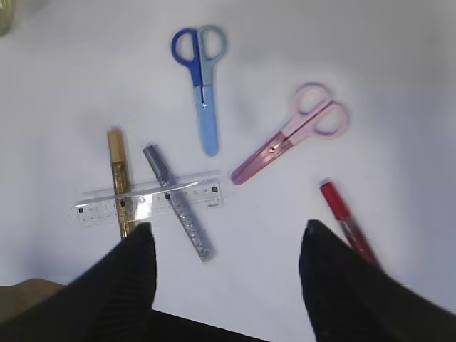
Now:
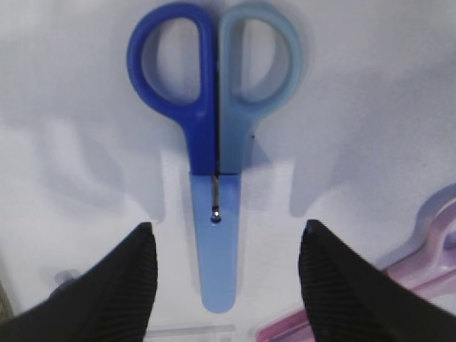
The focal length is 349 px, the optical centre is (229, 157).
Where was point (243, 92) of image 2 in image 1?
[207, 55]
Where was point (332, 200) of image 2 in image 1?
[249, 96]
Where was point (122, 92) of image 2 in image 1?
[170, 62]
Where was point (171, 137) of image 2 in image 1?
[187, 76]
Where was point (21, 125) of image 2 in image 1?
[139, 79]
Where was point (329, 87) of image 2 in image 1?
[237, 50]
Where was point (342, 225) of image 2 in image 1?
[256, 108]
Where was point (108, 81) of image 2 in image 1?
[166, 59]
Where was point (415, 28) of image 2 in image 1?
[261, 25]
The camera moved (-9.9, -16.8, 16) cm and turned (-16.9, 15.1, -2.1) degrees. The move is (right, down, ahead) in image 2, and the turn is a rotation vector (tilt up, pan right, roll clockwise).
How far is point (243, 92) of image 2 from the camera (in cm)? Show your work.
Same point in image 1: (207, 55)
Lens distortion: small
Without the rotation = (207, 55) rotated by (16.9, -15.1, 2.1) degrees = (106, -85)
Parallax in y = -85 − 92 = -177 px
Pixels from centre = -85 − 157 = -242 px
Depth = (focal length × move down − pixels from centre × move ahead) / parallax = (349 × (-16.8) − (-242) × 16) / (-177) = (-5863.2 − (-3872)) / (-177) = -1991.2 / (-177) = 11.2 cm
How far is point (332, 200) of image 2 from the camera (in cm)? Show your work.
Same point in image 1: (249, 96)
Lens distortion: small
Without the rotation = (249, 96) rotated by (16.9, -15.1, 2.1) degrees = (157, -23)
Parallax in y = -23 − 200 = -223 px
Pixels from centre = -23 − 157 = -180 px
Depth = (focal length × move down − pixels from centre × move ahead) / parallax = (349 × (-16.8) − (-180) × 16) / (-223) = (-5863.2 − (-2880)) / (-223) = -2983.2 / (-223) = 13.4 cm
